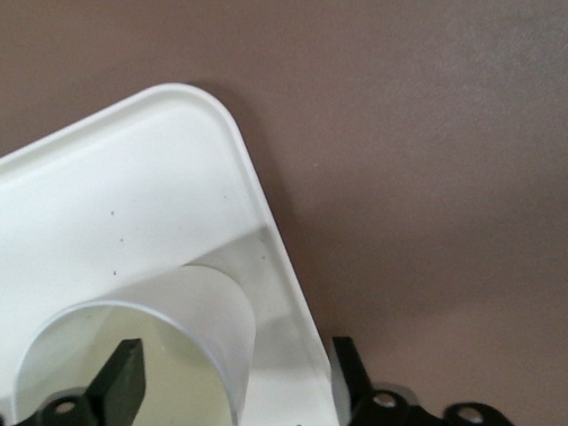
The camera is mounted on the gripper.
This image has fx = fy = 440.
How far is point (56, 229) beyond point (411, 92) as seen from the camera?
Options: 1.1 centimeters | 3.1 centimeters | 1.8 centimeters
3.1 centimeters

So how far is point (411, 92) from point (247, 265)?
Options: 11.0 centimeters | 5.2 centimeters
11.0 centimeters

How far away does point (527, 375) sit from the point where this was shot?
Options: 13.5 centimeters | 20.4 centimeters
20.4 centimeters

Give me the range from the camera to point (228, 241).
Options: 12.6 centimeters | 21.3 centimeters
21.3 centimeters

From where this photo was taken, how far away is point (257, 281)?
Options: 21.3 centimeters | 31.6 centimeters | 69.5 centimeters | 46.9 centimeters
21.3 centimeters

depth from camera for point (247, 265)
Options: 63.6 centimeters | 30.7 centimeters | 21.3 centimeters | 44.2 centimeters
21.3 centimeters

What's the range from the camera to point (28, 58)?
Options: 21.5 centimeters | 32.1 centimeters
21.5 centimeters

